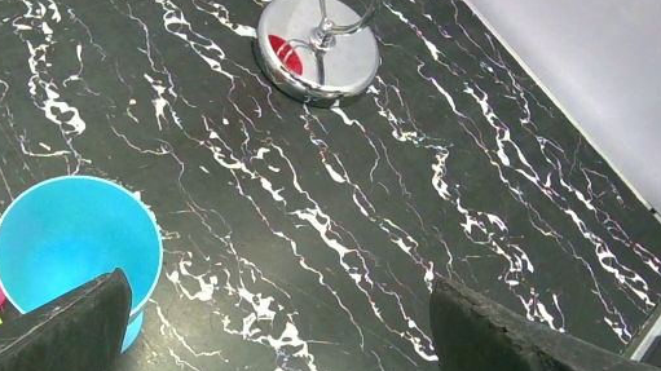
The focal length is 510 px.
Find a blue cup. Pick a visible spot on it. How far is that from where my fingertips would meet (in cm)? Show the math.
Where the fingertips would meet: pixel (276, 288), depth ≈ 14.9 cm
Blue cup: pixel (75, 228), depth ≈ 31.5 cm
Ahead = object depth - fingertip depth = 31.5 - 14.9 = 16.6 cm
Right of the fingertips ≈ -12.7 cm
Down from the fingertips ≈ -1.6 cm
Distance = √(ahead² + right² + down²) = √(16.6² + (-12.7)² + (-1.6)²) = 21.0 cm
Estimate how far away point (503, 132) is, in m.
0.61
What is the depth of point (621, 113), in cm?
65.1
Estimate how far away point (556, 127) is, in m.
0.65
